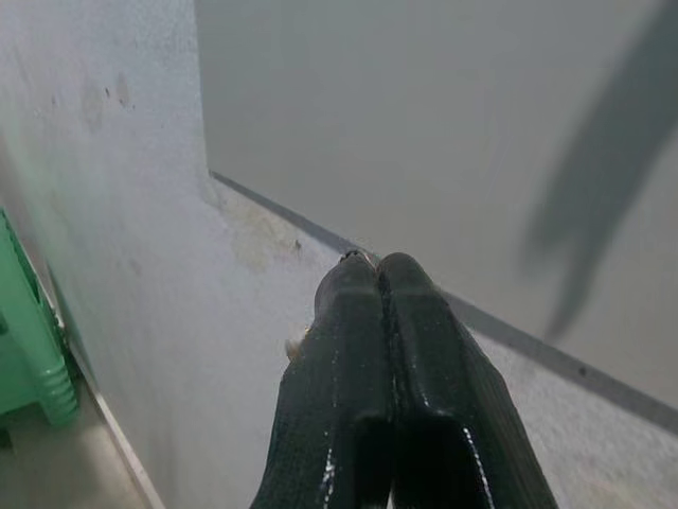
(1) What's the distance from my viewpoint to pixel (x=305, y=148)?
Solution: 18.5 centimeters
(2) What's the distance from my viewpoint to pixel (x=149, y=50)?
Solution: 28.2 centimeters
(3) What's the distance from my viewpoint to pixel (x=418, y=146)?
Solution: 14.2 centimeters
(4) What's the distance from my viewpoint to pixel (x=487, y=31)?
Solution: 11.6 centimeters
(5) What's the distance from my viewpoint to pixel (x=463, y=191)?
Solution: 13.4 centimeters
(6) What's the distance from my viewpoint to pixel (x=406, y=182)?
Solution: 14.9 centimeters
